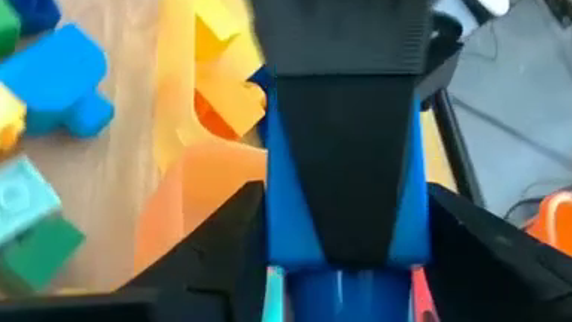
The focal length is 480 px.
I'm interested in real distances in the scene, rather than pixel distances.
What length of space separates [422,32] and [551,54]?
5.04 m

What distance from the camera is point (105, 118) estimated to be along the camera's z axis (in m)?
0.28

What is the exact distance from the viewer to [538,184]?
9.431 ft

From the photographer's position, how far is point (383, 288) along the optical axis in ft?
0.29

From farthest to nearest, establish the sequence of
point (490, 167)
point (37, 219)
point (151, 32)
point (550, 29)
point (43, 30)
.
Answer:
point (550, 29) > point (490, 167) > point (151, 32) > point (43, 30) > point (37, 219)

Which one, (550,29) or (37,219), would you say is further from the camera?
(550,29)

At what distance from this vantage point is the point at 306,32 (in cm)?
8.6

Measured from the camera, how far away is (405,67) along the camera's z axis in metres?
0.08

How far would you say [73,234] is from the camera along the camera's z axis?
0.23 meters

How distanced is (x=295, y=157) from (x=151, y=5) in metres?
0.33

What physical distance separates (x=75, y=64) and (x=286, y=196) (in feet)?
0.75

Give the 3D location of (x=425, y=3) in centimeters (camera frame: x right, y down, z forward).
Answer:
(2.5, -2.8, 8.4)

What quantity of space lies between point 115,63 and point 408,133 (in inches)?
11.35

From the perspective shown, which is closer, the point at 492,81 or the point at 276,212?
the point at 276,212

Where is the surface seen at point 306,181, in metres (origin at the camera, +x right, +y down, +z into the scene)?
(0.004, 0.003, 0.086)

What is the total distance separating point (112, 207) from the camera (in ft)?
0.94

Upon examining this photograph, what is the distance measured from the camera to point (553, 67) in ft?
13.84

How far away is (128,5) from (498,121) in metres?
2.93

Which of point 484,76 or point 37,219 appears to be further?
point 484,76

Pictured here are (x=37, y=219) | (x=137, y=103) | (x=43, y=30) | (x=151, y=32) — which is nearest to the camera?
(x=37, y=219)

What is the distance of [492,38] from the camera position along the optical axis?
140.20 inches

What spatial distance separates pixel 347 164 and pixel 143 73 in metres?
0.29

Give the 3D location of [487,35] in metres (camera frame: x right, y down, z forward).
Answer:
(1.547, -0.962, 3.561)
